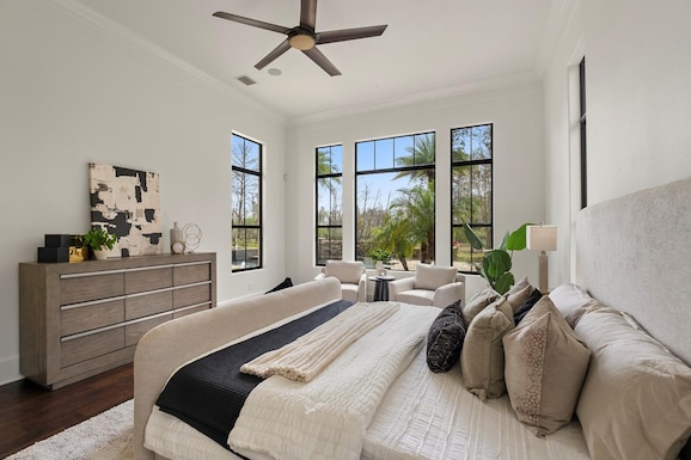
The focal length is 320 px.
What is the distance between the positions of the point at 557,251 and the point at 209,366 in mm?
3786

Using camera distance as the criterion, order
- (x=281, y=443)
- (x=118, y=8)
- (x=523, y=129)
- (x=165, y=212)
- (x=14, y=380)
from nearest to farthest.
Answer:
(x=281, y=443) → (x=14, y=380) → (x=118, y=8) → (x=165, y=212) → (x=523, y=129)

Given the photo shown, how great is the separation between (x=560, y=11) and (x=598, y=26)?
37.0 inches

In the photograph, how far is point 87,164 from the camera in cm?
315

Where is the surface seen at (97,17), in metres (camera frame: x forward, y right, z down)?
(3.10, -2.48, -2.12)

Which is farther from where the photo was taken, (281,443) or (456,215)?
(456,215)

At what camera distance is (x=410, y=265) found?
18.1 feet

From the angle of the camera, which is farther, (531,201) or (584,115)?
(531,201)

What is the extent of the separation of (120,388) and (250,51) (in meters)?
3.71

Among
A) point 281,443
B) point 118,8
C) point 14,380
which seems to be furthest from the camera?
point 118,8

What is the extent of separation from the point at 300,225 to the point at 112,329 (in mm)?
3736

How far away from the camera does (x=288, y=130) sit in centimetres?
633

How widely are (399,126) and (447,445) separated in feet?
16.5

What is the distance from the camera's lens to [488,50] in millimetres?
3969

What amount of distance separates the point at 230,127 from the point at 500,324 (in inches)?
188

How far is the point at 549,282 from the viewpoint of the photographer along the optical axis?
13.5 feet

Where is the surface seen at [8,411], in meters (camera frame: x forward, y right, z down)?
(2.14, -2.32, 1.25)

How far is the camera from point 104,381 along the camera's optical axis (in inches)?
103

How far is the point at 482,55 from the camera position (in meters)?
4.07

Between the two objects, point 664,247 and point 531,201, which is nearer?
point 664,247

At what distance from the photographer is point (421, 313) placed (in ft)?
8.45

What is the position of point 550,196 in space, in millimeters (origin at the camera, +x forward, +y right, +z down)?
(4265, 2620, -432)

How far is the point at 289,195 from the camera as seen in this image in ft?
20.7
